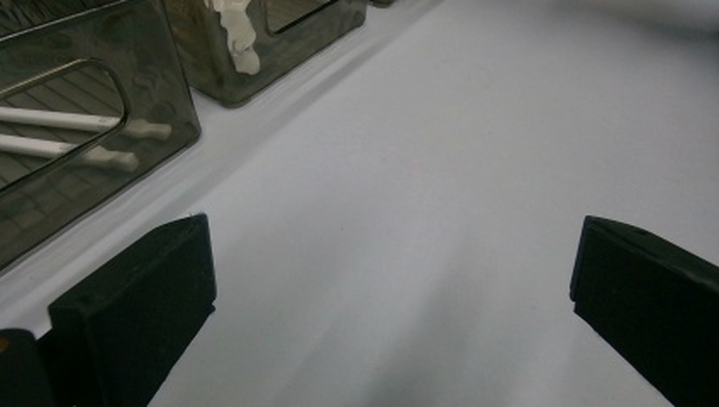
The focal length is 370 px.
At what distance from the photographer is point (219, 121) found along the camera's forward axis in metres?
0.21

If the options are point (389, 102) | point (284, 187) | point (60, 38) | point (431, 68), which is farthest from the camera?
point (431, 68)

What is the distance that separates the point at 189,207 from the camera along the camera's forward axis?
0.561ft

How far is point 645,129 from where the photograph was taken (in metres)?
0.23

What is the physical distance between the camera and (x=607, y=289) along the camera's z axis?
0.08 metres

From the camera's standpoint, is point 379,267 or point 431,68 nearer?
point 379,267

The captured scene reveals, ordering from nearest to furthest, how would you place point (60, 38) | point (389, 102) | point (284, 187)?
1. point (60, 38)
2. point (284, 187)
3. point (389, 102)

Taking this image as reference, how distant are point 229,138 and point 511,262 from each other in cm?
15.7

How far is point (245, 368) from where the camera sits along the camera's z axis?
5.07 inches

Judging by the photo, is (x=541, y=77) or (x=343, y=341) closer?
(x=343, y=341)

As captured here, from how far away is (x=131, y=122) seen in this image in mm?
159

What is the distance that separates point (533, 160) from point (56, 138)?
25.9cm

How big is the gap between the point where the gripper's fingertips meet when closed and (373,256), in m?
0.05

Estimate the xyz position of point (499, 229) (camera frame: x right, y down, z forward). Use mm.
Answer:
(68, 13, 176)

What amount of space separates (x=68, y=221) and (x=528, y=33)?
0.34 m

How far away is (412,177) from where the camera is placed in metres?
0.19

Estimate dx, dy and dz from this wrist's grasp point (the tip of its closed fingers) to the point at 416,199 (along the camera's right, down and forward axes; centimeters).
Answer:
(1.8, -0.8, 7.1)

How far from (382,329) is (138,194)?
12.9cm

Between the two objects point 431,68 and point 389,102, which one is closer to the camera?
point 389,102

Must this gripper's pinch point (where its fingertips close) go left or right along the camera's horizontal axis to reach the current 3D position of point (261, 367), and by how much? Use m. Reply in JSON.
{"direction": "left", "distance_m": 0.045}

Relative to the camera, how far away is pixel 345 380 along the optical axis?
0.422ft

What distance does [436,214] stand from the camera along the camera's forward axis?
0.585 ft

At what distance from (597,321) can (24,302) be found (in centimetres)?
18.8

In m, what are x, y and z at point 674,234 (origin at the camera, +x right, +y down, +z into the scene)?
(0.158, 0.016, 0.182)

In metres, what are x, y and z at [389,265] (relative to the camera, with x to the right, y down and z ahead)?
(0.014, 0.027, 0.159)

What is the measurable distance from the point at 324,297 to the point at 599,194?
0.513 ft

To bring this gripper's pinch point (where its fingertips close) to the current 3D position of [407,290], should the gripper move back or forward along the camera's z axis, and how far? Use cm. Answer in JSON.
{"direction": "forward", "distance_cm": 4.0}
